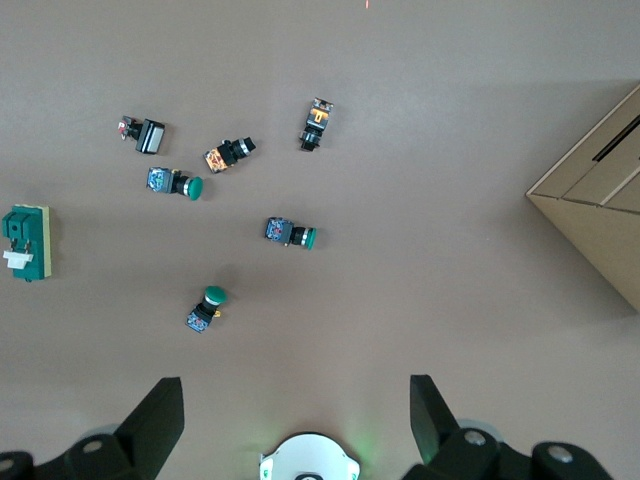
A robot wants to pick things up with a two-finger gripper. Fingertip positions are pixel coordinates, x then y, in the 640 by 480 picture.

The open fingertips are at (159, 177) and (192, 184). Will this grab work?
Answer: No

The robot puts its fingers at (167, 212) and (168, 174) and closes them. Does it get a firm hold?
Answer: No

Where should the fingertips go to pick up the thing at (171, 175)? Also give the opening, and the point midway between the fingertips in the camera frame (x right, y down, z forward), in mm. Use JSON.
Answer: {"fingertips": [[176, 198], [181, 164]], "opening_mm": 55, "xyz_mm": [-231, -96, 619]}

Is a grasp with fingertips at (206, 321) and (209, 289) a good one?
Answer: No

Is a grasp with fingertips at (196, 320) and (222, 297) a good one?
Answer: No

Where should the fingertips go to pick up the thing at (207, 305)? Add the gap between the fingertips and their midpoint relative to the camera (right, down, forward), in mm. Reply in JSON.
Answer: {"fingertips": [[190, 303], [225, 308]], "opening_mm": 60, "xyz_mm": [-197, 111, 666]}

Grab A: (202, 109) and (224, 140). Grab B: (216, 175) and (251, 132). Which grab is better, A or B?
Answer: B

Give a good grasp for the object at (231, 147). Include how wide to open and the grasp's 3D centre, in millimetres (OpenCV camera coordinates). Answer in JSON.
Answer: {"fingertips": [[221, 137], [242, 167]], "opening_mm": 56, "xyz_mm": [-143, -141, 610]}

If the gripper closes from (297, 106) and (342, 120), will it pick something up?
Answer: Yes

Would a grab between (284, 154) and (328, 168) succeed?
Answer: No

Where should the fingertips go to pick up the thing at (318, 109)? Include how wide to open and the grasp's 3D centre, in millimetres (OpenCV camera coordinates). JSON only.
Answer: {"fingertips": [[301, 121], [330, 133]], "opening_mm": 49, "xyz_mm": [-10, -178, 600]}

